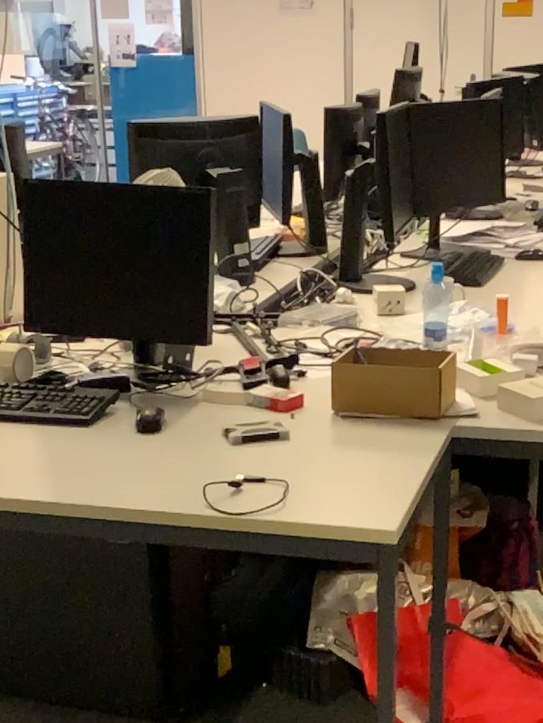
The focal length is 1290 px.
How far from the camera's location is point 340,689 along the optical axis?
2.97 m

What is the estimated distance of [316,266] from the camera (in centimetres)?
413

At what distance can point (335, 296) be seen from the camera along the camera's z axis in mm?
3817

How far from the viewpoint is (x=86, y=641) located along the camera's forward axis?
2903 millimetres

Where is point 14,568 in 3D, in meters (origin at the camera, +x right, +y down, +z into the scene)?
(-0.59, 0.47, 2.95)

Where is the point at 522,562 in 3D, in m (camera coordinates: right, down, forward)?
(0.58, 0.46, 2.92)

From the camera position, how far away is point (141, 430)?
8.53ft

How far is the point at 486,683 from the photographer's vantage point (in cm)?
287

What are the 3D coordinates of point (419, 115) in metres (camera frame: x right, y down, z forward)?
(0.50, -0.83, 4.46)

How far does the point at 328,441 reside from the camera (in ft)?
8.26

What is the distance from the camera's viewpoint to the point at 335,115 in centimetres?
379

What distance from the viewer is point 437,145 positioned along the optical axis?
447cm
